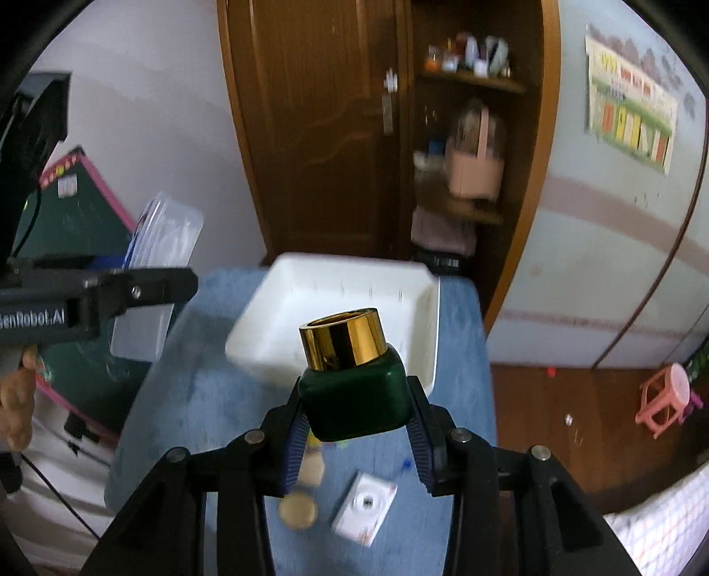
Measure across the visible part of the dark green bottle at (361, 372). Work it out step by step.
Physical size ≈ 3.5 cm
Opposite edges: (298, 385), (402, 364)
Apparent size = √((402 − 298)² + (385 − 364)²) = 106 px
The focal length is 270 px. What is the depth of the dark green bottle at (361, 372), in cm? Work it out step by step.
Depth = focal length × physical size ÷ apparent size = 270 × 3.5 ÷ 106 = 8.9 cm
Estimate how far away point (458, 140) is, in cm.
68.4
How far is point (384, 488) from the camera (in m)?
0.293
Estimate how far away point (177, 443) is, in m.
0.350
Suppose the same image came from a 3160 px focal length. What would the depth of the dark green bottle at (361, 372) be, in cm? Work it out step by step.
Depth = focal length × physical size ÷ apparent size = 3160 × 3.5 ÷ 106 = 104.3 cm
